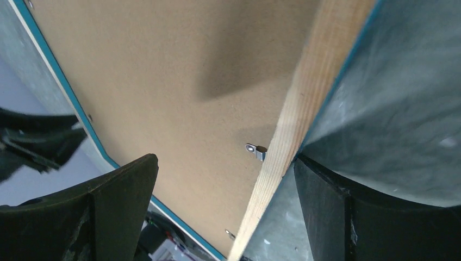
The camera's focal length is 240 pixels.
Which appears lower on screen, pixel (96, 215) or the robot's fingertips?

Pixel (96, 215)

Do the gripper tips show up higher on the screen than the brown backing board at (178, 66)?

No

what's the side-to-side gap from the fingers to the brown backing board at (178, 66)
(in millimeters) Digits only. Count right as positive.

-35

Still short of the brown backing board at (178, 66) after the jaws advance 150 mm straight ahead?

No

